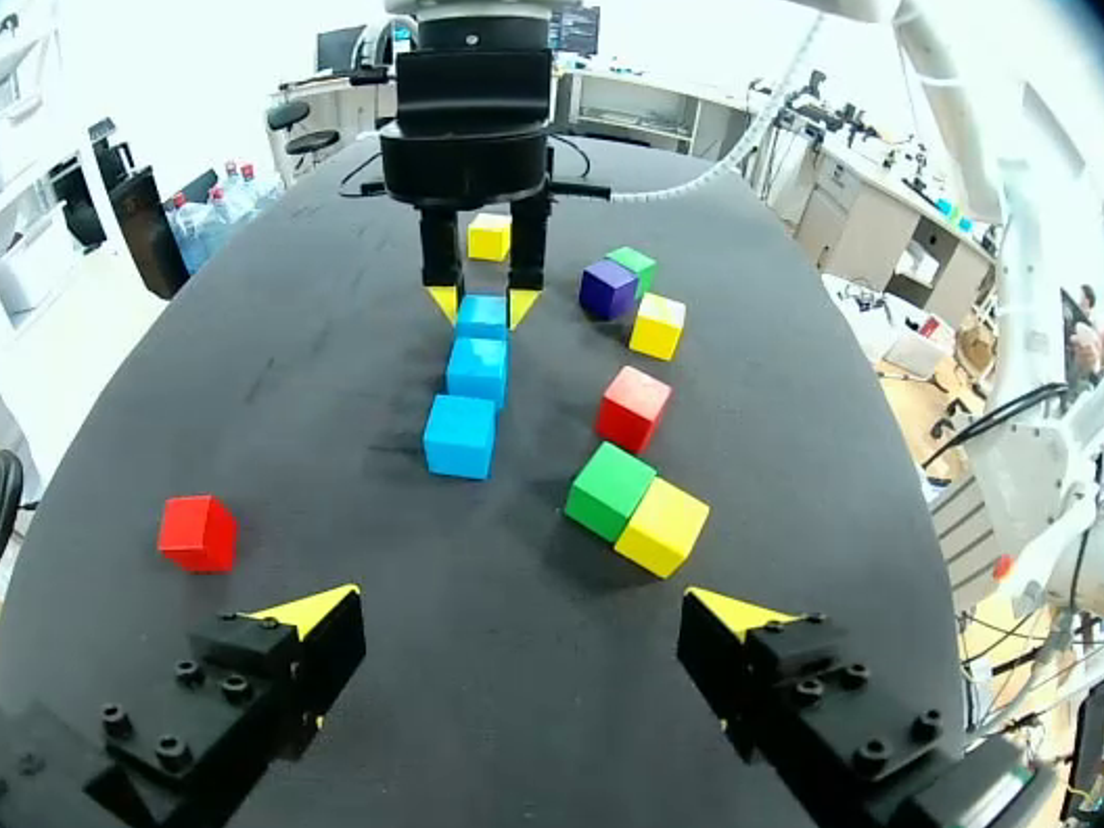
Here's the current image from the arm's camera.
Input: Depth-wise, which is further back, the yellow cube near (663, 527) or the red cube near (636, 398)?
Output: the red cube
Input: Quick one: depth of the blue cube near (461, 429), in mm?
Output: about 210 mm
Input: how far the green cube near (613, 481) from the red cube near (636, 398)
Report lengths in mm.
Output: about 54 mm
Input: Estimate the blue cube near (461, 429)'s real width, not how big it looks in the image. Report lengths in mm.
Output: about 32 mm
